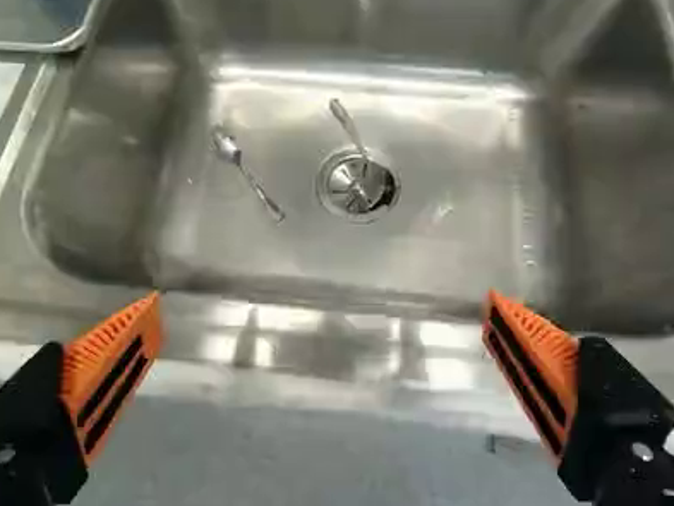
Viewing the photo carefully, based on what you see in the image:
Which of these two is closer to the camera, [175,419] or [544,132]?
[544,132]

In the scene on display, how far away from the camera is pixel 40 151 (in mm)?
326

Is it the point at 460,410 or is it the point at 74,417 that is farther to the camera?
the point at 460,410

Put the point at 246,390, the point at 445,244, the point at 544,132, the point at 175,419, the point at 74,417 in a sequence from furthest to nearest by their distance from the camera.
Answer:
the point at 175,419, the point at 544,132, the point at 445,244, the point at 246,390, the point at 74,417

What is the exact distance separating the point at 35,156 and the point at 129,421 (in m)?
0.93

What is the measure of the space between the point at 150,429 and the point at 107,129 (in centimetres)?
90.7

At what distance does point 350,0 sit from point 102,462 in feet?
3.81

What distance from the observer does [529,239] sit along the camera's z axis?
403 mm

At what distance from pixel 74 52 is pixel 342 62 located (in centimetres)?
30.1

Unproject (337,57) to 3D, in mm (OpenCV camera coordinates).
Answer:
(0, -256, 513)

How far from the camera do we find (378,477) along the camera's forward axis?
3.475 feet

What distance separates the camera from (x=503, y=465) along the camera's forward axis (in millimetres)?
1074

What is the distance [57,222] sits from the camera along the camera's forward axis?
330 mm

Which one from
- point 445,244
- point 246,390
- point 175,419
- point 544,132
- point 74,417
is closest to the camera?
point 74,417

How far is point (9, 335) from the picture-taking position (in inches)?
11.09

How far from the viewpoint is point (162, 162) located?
16.41 inches

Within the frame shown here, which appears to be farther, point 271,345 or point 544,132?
point 544,132

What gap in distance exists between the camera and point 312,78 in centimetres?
49.2

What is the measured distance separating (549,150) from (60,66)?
491 millimetres

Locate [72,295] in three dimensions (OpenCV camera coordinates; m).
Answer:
(-0.190, 0.030, 0.290)

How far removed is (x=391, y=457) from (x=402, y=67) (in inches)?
36.56

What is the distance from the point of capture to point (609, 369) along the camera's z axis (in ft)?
0.41

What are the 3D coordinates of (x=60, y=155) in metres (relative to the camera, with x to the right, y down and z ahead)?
(-0.245, -0.087, 0.344)
